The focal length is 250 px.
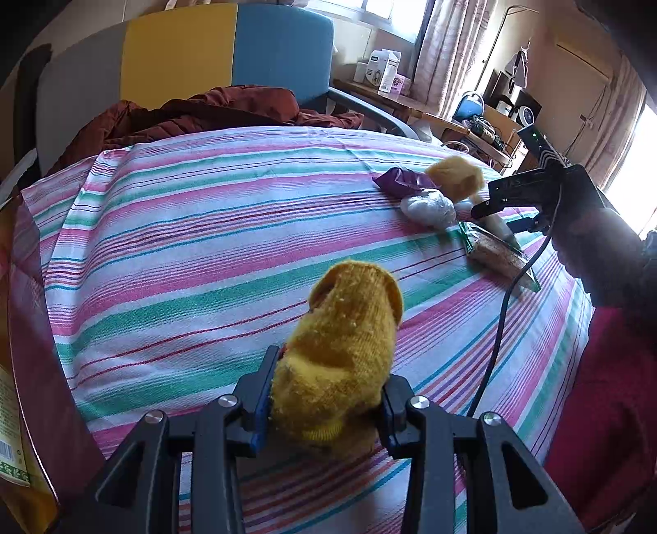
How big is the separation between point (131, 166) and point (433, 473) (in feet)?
1.162

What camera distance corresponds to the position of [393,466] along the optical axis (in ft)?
0.322

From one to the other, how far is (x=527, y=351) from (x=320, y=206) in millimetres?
230

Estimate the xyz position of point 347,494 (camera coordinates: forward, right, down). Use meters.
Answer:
(0.087, 0.011, 0.095)

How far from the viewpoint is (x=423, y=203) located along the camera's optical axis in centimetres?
21.4

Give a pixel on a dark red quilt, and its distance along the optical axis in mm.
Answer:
(197,115), 340 mm

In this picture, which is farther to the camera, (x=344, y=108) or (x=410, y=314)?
(x=344, y=108)

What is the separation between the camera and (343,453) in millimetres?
83

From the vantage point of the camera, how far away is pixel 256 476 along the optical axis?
0.085 meters

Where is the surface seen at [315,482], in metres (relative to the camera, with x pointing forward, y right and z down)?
(0.088, -0.003, 0.087)

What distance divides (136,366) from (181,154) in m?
0.250

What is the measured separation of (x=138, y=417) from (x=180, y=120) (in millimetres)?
461

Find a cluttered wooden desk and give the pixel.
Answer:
[452,119]

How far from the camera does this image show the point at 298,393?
7.4 centimetres

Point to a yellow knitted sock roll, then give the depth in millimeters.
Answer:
(345, 353), 79 millimeters

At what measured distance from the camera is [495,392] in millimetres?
135

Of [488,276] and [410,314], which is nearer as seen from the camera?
[410,314]

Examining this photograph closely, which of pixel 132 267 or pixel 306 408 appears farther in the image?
pixel 132 267

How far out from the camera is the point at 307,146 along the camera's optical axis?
11.76 inches

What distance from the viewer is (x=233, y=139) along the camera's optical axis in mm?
278

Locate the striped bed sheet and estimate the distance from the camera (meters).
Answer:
[205,247], 0.159 meters

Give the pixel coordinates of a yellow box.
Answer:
[12,444]
